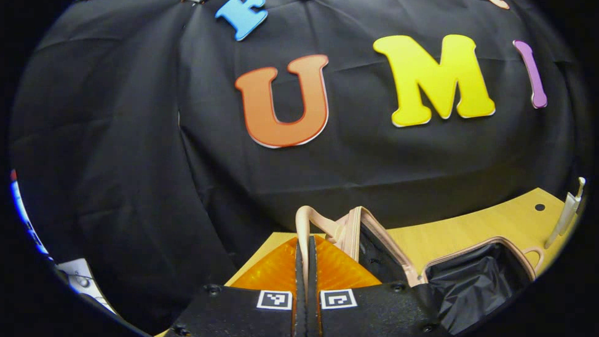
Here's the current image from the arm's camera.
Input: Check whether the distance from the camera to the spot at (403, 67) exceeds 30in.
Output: No.
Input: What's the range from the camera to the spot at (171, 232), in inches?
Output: 20.1in.
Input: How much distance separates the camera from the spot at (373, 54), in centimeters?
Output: 44.2cm.
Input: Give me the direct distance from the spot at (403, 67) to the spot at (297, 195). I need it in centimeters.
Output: 55.5cm.
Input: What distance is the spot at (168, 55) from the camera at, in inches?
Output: 21.1in.
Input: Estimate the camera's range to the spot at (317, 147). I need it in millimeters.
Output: 573mm.
